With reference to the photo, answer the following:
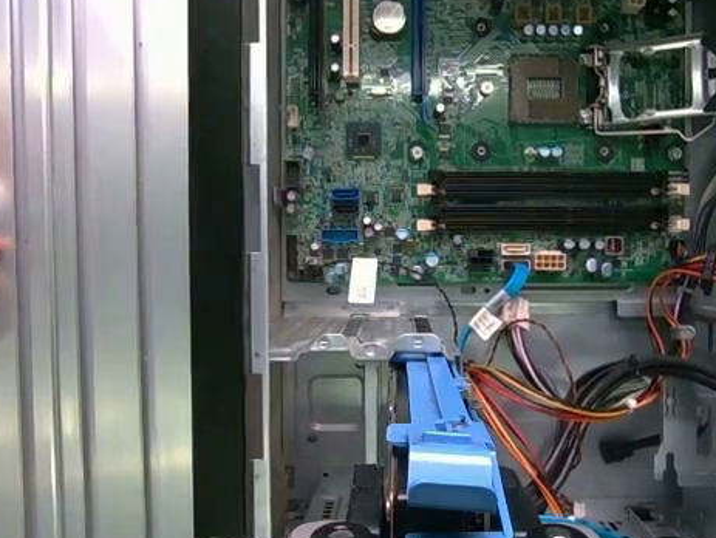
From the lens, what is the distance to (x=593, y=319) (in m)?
0.380

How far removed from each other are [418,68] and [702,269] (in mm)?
203

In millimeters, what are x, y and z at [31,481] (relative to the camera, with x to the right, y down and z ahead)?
(-213, 139, 414)

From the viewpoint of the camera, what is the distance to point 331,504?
374mm

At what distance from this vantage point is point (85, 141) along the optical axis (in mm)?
403

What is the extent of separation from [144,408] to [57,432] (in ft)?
0.199

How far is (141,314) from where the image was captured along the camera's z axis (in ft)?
1.331

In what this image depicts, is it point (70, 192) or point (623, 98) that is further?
point (70, 192)

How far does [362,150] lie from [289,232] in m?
0.067

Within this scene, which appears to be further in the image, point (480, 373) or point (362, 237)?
point (362, 237)

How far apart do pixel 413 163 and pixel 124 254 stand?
0.196 metres

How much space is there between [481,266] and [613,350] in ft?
0.339

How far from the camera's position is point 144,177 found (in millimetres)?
402

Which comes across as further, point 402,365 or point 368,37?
point 368,37

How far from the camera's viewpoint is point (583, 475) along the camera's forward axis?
1.279ft

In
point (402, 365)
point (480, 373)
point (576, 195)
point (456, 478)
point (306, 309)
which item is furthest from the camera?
point (306, 309)

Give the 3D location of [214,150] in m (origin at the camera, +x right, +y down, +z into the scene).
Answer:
(-0.051, -0.042, 0.221)

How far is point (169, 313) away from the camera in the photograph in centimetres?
40.5

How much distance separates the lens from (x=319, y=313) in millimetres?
392

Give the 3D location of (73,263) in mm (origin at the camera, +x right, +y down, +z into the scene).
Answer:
(-184, -4, 407)

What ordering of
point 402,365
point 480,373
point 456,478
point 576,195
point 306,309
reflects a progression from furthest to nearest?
point 306,309, point 576,195, point 480,373, point 402,365, point 456,478

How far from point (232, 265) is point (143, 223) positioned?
20.5 cm

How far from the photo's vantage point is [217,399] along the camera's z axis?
8.84 inches
